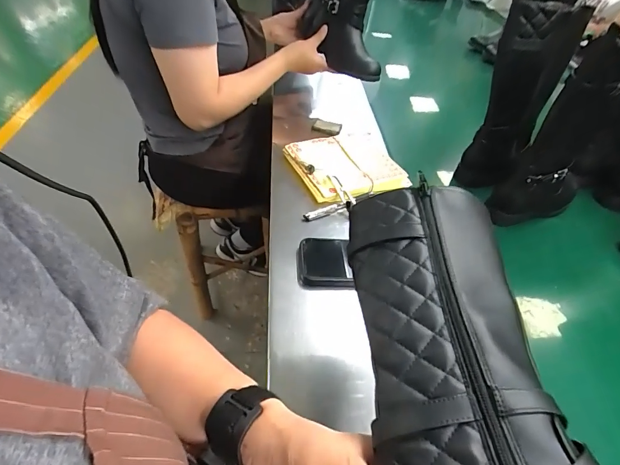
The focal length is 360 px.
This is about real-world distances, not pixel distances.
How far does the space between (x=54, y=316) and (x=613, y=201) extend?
954 mm

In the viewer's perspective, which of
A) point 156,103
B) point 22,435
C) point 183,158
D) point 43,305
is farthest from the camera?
point 183,158

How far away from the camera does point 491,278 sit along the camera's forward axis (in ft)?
0.948

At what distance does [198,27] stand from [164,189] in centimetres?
47.5

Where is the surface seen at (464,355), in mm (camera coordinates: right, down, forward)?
(102, 81, 240)

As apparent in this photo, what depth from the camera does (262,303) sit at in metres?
1.351

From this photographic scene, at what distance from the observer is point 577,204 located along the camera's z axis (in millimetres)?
759

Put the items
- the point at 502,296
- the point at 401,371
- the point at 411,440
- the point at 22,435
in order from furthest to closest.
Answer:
the point at 502,296 > the point at 401,371 > the point at 411,440 > the point at 22,435

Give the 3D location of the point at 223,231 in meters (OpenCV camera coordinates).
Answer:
(-0.303, -0.003, 1.287)

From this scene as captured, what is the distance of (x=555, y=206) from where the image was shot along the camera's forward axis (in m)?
0.700

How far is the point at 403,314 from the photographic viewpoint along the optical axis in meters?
0.268

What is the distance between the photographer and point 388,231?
12.41 inches

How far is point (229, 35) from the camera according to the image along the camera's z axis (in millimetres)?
734

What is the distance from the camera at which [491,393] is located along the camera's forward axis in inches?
8.65

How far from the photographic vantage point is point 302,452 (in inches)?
8.97

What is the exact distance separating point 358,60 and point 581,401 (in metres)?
0.686

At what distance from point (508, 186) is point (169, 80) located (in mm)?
632

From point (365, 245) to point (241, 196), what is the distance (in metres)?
0.735

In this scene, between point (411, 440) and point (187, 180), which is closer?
point (411, 440)

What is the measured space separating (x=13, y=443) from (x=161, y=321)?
196 millimetres

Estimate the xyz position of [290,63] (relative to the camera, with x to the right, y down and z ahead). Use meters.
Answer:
(-0.044, -0.376, 0.812)

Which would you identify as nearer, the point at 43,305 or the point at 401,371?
the point at 43,305

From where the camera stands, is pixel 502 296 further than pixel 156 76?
No
